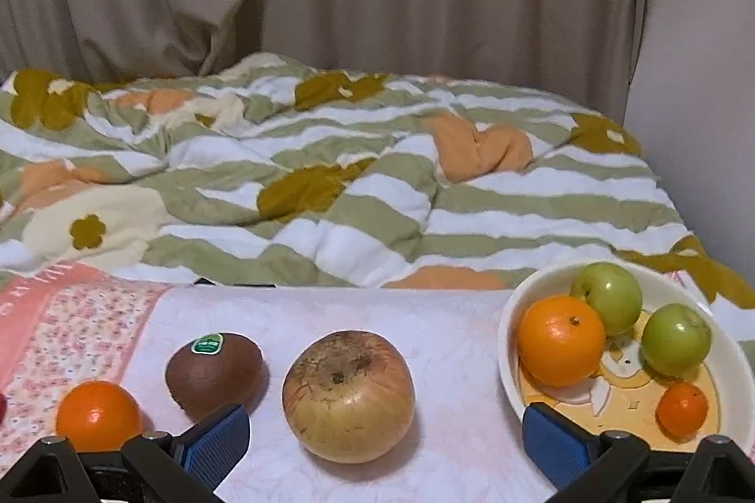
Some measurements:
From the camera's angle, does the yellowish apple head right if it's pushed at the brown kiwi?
No

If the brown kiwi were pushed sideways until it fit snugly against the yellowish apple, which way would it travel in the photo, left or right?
Right

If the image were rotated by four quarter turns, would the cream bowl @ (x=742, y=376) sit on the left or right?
Right

